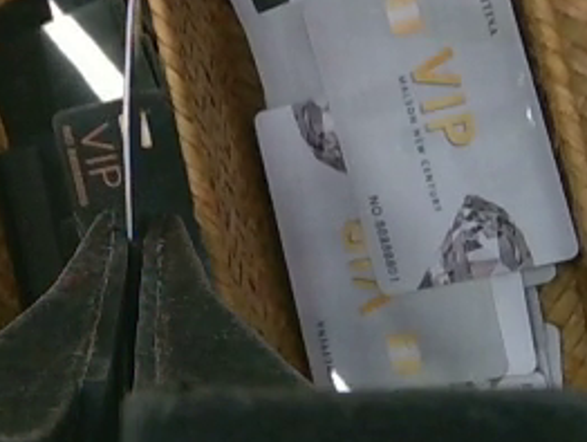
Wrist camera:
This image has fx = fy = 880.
* **foreground pick, the spot at (440,259) vs the spot at (178,342):** the spot at (178,342)
* **Euclidean distance the spot at (77,369) to the spot at (200,283):** 1.2 inches
* **measured distance the spot at (267,304) to the spot at (178,342):** 6.2 inches
* **distance camera to the spot at (45,373):** 3.2 inches
* **more distant of the spot at (267,304) / the spot at (200,283):** the spot at (267,304)
